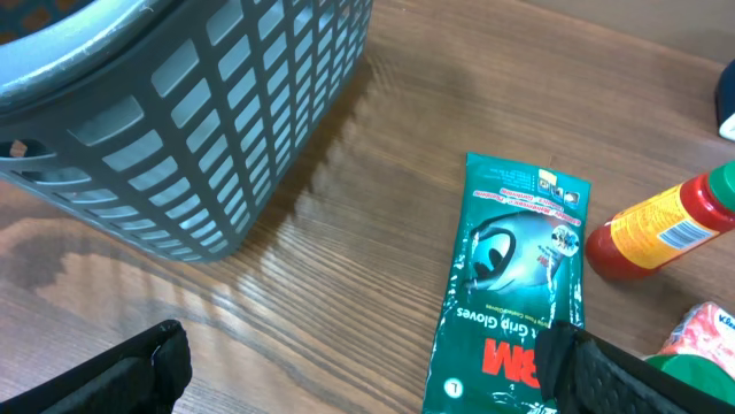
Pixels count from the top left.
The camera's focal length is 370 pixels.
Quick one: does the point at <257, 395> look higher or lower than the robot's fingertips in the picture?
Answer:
Lower.
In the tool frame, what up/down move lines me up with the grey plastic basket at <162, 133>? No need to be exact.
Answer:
Up by 27 millimeters.
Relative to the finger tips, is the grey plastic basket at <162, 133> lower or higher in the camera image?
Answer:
Higher.
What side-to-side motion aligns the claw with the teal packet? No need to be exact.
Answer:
Right by 139 millimeters.
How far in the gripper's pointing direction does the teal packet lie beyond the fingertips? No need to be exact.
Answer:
215 millimeters.
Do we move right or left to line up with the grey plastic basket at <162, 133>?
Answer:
Left.
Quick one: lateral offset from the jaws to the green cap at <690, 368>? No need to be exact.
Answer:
Right by 234 millimeters.
